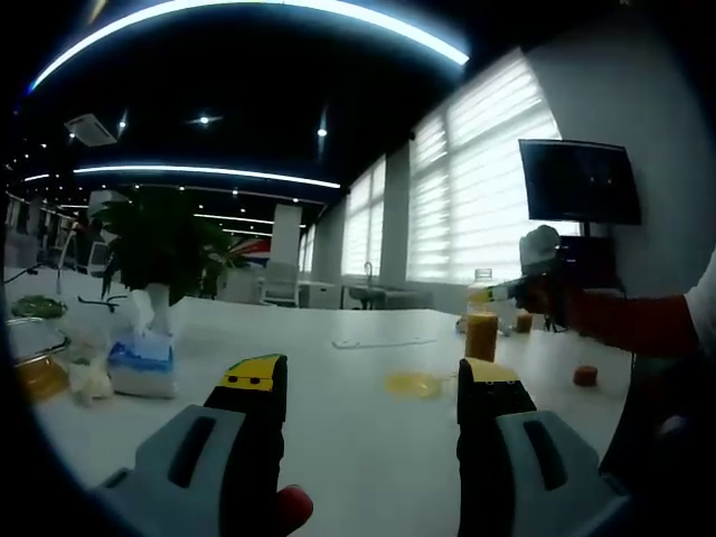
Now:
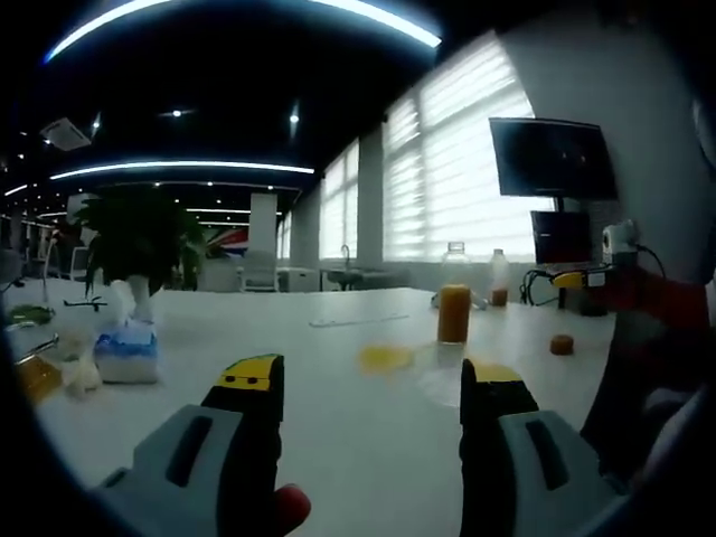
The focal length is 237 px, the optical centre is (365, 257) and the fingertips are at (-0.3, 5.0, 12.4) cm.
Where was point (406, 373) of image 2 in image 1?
[431, 400]
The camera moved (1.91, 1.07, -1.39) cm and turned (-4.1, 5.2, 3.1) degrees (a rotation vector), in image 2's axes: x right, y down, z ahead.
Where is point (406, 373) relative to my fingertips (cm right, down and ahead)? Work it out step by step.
In image 1: (431, 400)
Lens distortion: too large to triangulate
Estimated depth: about 32.6 cm
Right of the camera: about 6.2 cm
Down from the camera: about 17.6 cm
From the fingertips = (right, down, depth) - fingertips = (6.2, 17.6, 32.6) - (-0.3, 5.0, 12.4) = (6.5, 12.6, 20.2) cm
Would the fingertips close on that exact spot? no
